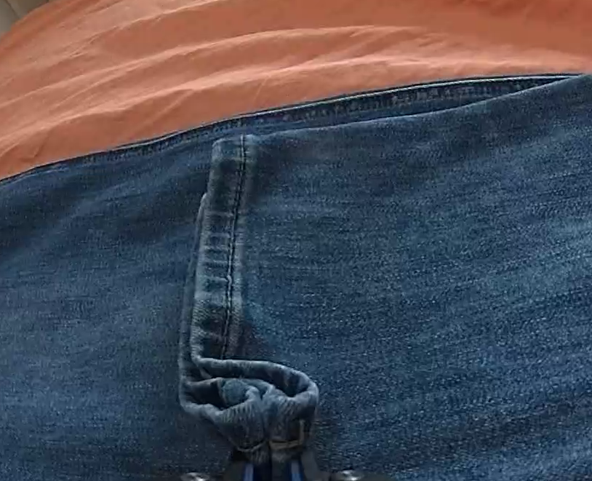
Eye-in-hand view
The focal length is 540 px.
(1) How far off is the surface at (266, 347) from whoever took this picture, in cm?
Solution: 19.0cm
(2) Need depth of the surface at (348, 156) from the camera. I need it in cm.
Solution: 25.9cm
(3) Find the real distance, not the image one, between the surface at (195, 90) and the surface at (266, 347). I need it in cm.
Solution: 22.1cm
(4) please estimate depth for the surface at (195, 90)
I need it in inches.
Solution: 13.9in
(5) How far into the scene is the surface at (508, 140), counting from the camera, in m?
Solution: 0.234m
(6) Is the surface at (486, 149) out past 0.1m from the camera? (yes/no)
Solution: yes
